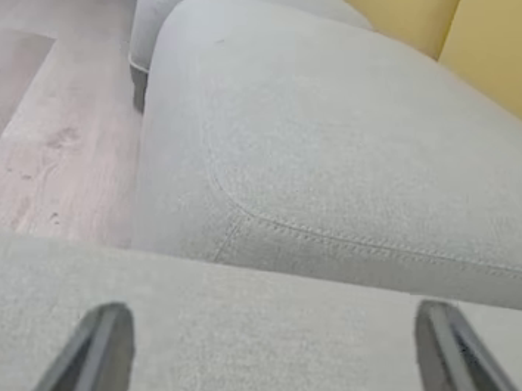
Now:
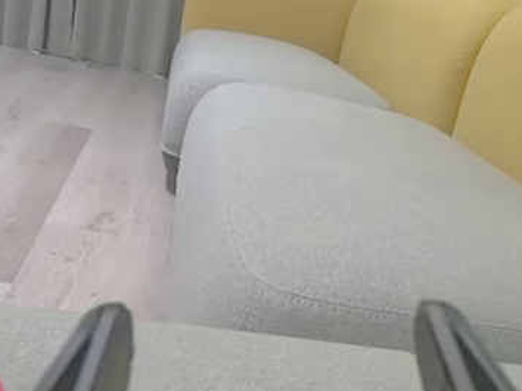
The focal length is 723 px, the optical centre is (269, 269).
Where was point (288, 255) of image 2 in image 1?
[271, 180]
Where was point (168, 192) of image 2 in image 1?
[136, 109]
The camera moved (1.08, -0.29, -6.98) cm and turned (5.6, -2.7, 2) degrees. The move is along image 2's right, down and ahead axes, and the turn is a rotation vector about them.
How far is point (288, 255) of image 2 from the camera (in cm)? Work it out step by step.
Same point in image 1: (271, 180)
Lens distortion: small
Corrected for the turn = (271, 180) rotated by (-5.6, 2.7, -2) degrees = (303, 250)
Parallax in x = 303 - 288 = 15 px
Pixels from centre = 303 - 269 = 34 px
Depth = (focal length * move right - pixels from centre * move ahead) / parallax = (723 * 1.08 - 34 * (-6.98)) / 15 = (780.84 - (-237.32)) / 15 = 1018.16 / 15 = 67.9 cm
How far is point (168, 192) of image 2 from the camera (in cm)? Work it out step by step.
Same point in image 1: (136, 109)
Lens distortion: small
Corrected for the turn = (136, 109) rotated by (-5.6, 2.7, -2) degrees = (169, 187)
Parallax in y = 187 - 192 = -5 px, too small to triangulate
Depth by eye: about 186.5 cm
